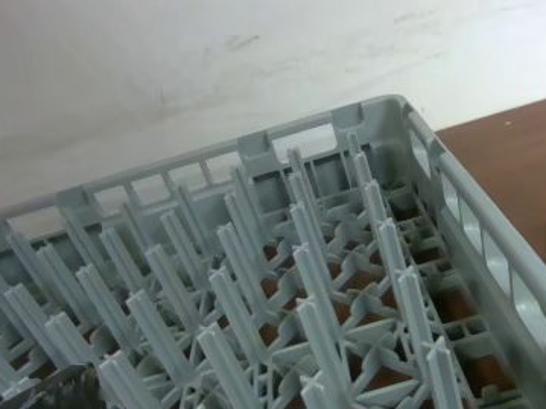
depth of the spot at (46,152)
Give it in millimetres.
The camera is 629 mm from the spot at (46,152).

Which has the lower depth value, the spot at (239,382) or the spot at (315,231)?
The spot at (239,382), I think.

Depth reading at the spot at (370,405)? Give it in millimetres.
The depth is 279 mm.

Give me the depth of the spot at (203,178). Give it in millimetres.
Around 522 mm.

How far does the camera sit from the spot at (82,67)? Give it in millimetres.
The depth is 585 mm.

